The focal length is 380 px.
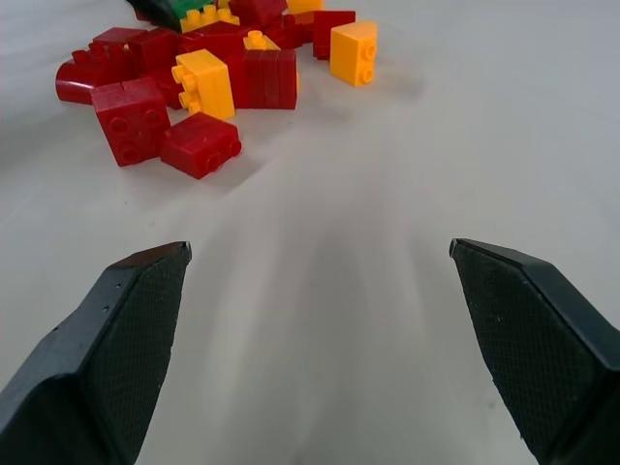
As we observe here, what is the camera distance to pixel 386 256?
0.496ft

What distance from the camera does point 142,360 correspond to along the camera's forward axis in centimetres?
7.1

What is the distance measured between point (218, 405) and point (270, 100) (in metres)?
0.176

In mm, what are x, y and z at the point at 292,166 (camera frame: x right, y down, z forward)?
(-6, -33, 196)

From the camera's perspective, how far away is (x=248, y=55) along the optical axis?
218mm

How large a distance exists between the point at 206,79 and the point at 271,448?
17.9 centimetres

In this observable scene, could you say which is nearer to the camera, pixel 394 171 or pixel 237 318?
pixel 237 318

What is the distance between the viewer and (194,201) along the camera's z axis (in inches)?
6.97

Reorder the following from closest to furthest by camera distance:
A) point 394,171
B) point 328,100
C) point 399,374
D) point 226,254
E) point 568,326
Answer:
point 568,326
point 399,374
point 226,254
point 394,171
point 328,100

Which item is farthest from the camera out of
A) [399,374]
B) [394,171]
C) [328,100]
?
[328,100]

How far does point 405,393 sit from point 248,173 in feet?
0.407

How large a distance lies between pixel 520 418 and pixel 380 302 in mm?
67

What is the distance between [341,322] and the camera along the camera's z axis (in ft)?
0.430

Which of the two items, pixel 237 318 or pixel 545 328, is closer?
pixel 545 328

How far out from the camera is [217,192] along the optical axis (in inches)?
7.14

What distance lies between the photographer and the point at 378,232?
0.161 m

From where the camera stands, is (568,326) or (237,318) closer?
(568,326)

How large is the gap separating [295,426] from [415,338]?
4.7 centimetres

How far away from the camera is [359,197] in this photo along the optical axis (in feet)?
0.583

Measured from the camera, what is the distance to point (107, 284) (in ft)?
0.229

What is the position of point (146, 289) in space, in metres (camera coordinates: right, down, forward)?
(-0.030, 0.011, 0.074)

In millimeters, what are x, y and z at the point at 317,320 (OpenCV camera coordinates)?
(5, 31, 132)
